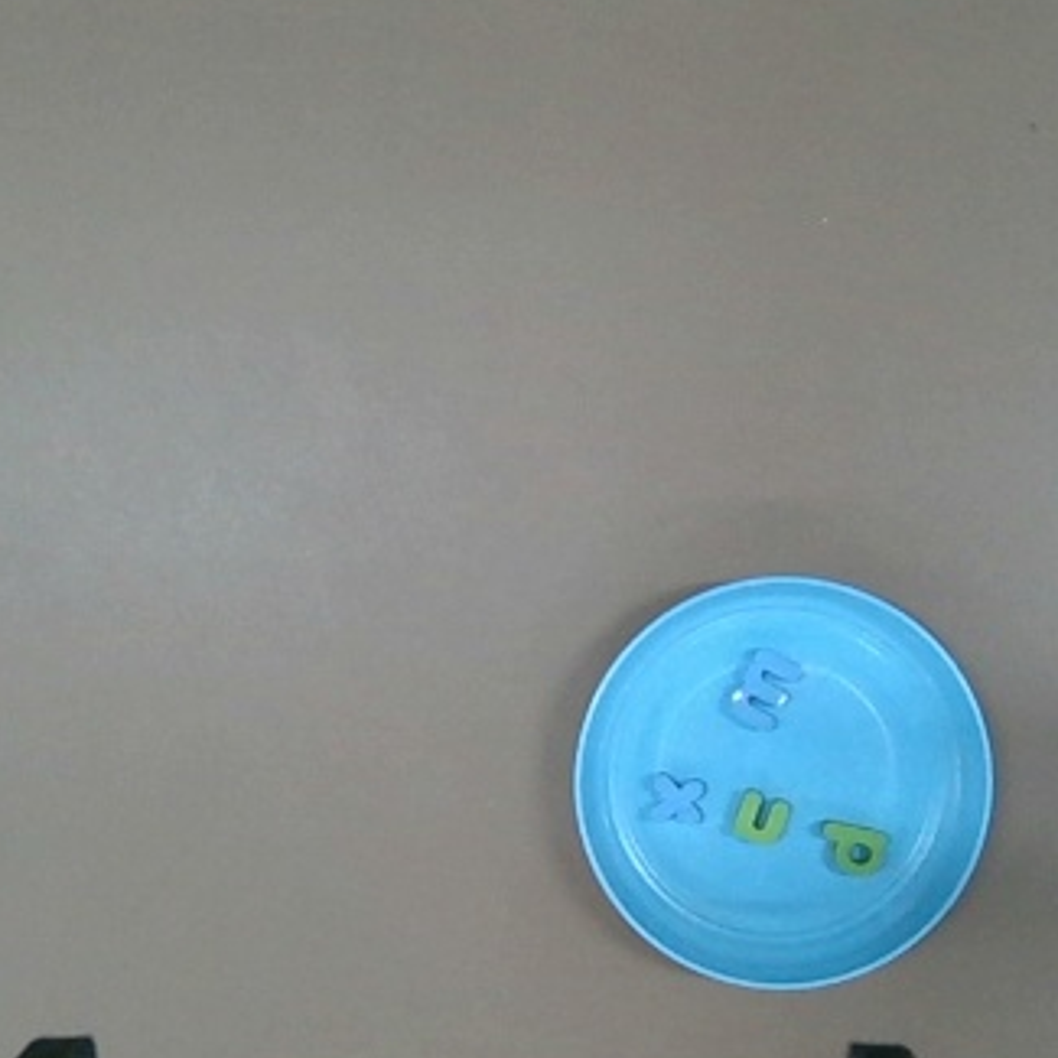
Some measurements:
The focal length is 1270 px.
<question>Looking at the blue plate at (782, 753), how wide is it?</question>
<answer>199 millimeters</answer>
